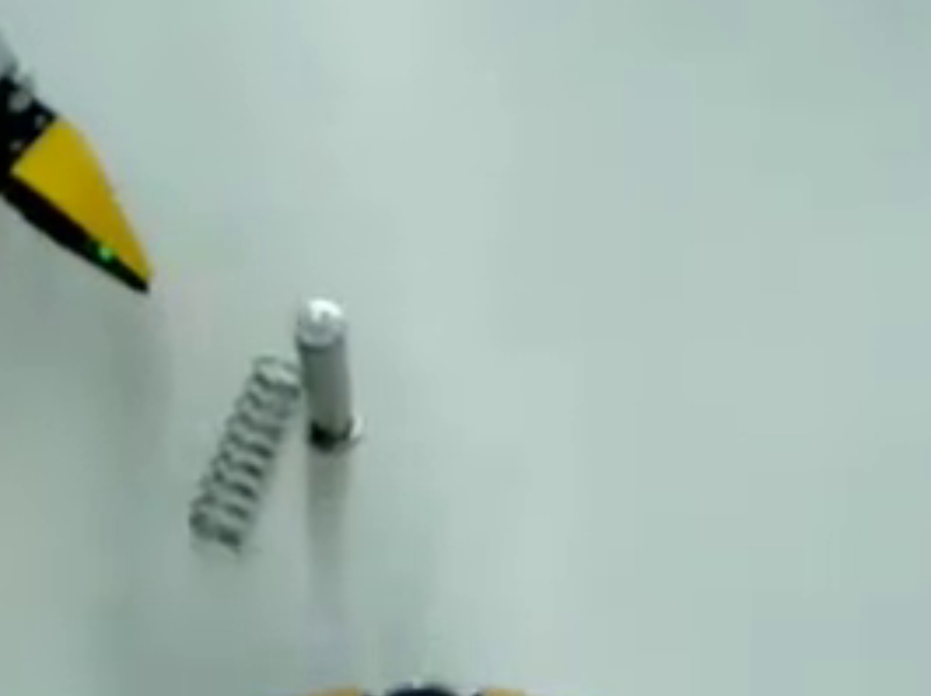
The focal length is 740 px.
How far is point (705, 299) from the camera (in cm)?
23.8
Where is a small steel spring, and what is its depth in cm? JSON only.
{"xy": [260, 421], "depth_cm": 20.2}
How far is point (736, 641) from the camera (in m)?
0.183
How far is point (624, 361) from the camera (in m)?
0.224
